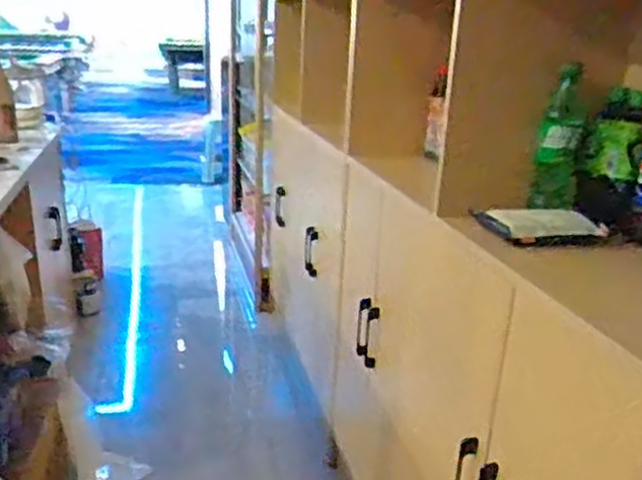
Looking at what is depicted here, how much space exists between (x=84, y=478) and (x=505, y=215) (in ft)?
4.38

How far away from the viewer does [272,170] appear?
2898 mm

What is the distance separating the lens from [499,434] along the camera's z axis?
0.98 m

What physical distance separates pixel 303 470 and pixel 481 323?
1414mm

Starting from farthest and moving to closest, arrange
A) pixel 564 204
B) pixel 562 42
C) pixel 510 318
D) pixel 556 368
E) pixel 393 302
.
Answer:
pixel 393 302, pixel 564 204, pixel 562 42, pixel 510 318, pixel 556 368

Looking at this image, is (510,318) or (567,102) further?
(567,102)

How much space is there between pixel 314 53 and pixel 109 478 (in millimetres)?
1409

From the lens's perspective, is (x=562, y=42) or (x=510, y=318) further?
(x=562, y=42)

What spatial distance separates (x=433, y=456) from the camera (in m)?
1.21

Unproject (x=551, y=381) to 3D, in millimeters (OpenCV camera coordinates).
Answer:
(276, 173, 862)

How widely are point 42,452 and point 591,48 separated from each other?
4.455 ft

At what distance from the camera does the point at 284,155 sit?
107.13 inches

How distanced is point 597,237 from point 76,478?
1.40m

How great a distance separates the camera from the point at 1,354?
154.0cm

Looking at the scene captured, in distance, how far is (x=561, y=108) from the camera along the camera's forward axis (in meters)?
1.15

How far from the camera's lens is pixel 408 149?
1.87 metres

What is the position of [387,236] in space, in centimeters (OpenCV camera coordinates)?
(13.7, 0.1, 152.6)

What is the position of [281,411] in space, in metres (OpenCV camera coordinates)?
(-0.161, 0.707, 2.869)

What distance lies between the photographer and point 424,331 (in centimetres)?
130.3

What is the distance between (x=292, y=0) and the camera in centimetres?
233.5

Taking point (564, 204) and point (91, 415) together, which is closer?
point (564, 204)

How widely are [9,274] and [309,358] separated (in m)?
1.01

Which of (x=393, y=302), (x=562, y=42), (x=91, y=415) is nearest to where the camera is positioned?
(x=562, y=42)
